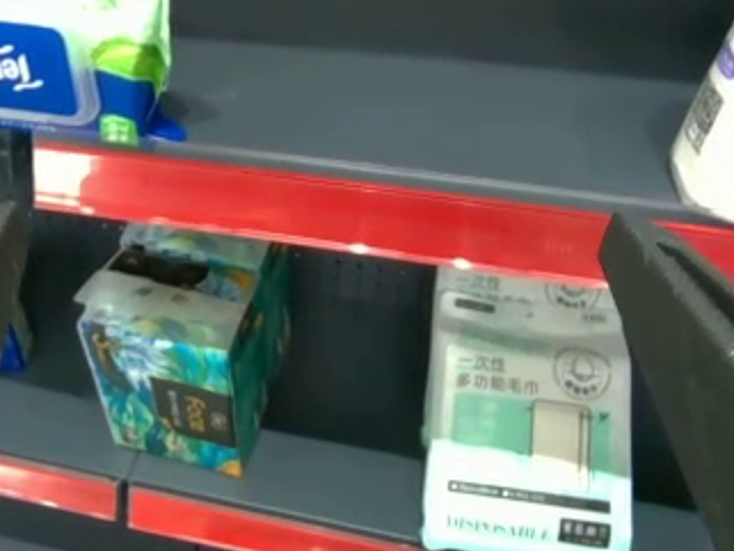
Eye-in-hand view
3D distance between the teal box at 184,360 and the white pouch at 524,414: 29 centimetres
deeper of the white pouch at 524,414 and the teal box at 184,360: The white pouch
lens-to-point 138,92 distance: 37 centimetres
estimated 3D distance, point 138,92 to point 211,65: 10 centimetres
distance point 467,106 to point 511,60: 7 centimetres
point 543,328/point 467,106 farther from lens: Point 543,328
